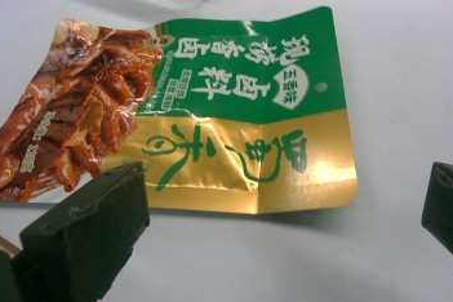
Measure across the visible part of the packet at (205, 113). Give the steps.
Actual size ≈ 22.6 cm
Endpoints: (4, 124), (345, 107)
Size in pixels = sqrt((345 - 4)^2 + (124 - 107)^2) = 341 px
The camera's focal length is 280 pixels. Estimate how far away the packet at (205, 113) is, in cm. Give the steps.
Depth = focal length * actual size / size in pixels = 280 * 22.6 / 341 = 18.6 cm
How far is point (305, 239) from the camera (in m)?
0.153
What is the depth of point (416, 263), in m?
0.145
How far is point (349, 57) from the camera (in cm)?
23.3
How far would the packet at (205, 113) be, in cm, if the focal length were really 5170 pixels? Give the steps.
Depth = focal length * actual size / size in pixels = 5170 * 22.6 / 341 = 342.6 cm
